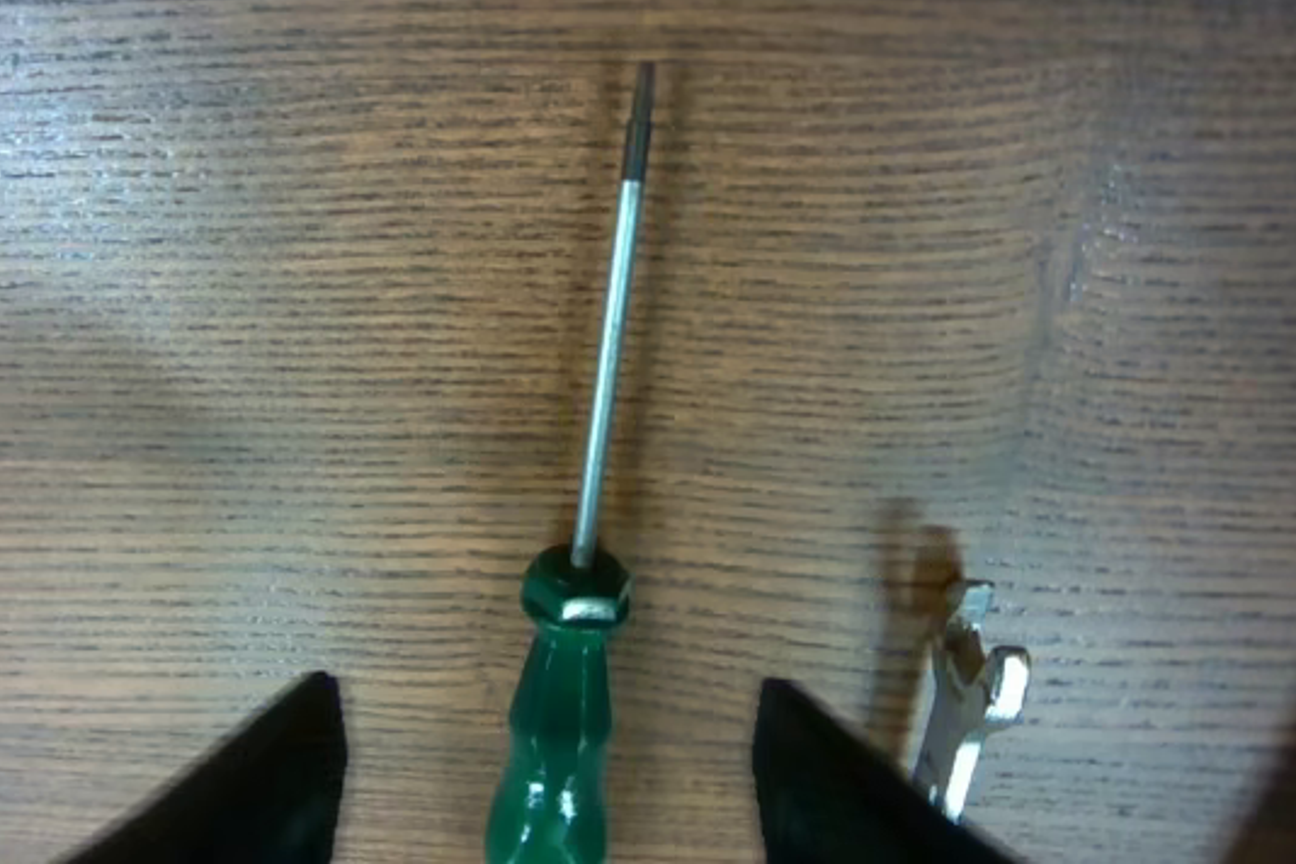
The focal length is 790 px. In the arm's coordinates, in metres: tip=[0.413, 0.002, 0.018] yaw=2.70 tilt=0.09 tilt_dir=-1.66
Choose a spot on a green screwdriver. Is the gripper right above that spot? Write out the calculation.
Green screwdriver: at (549, 806)
Where the gripper would land: (554, 635)
Error right in the image ≈ 0.000 m
Error up in the image ≈ -0.025 m
Image right, in the arm's axes = (cos(yaw), sin(yaw)) = (cos(2.70), sin(2.70)) = (-0.904, 0.427)
Image up, in the arm's axes = (-sin(yaw), cos(yaw)) = (-0.427, -0.904)
Move = error right · image right + error up · image up = 0.000 · (-0.904, 0.427) + (-0.025) · (-0.427, -0.904) = (0.011, 0.023) m
New position = tip + move = (0.413, 0.002) + (0.011, 0.023) = (0.424, 0.025) m
Length of the move = √(0.011² + 0.023²) = 0.025 m
Lined up (within 0.02 m)? 0.025 ≥ 0.02, so no
